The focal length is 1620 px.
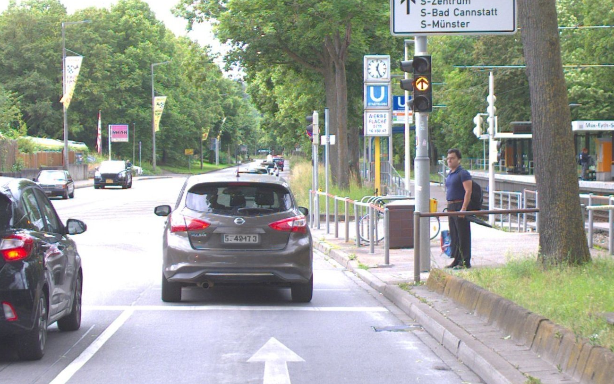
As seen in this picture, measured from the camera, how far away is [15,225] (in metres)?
12.8

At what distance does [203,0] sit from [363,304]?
4135cm

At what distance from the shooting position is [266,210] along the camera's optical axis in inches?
711

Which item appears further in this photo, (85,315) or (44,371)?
(85,315)

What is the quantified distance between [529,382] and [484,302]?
4.98 meters

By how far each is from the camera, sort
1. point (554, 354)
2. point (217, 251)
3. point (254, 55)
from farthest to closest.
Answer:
point (254, 55)
point (217, 251)
point (554, 354)

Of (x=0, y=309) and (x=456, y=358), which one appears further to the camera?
(x=456, y=358)

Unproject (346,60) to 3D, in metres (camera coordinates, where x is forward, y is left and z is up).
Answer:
(61.30, -1.49, 4.95)

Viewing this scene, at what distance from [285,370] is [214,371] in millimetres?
552

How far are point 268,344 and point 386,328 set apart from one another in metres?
2.06

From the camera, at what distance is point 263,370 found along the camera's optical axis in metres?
12.5

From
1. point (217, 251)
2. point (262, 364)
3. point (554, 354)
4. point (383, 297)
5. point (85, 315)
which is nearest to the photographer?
point (554, 354)

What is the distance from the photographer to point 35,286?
12571mm

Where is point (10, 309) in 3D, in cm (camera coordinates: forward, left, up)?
(1227, 225, -89)

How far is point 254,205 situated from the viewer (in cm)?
1813

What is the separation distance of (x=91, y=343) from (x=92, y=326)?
0.90 m

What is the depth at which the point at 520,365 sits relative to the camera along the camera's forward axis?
38.7 ft

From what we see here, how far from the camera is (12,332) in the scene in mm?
12452

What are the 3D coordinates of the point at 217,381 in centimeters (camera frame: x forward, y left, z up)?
(1176, 65, -137)

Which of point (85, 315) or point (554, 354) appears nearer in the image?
point (554, 354)

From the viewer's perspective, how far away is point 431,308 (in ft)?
55.7

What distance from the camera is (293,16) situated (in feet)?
175

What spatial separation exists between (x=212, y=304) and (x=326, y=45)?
141 feet
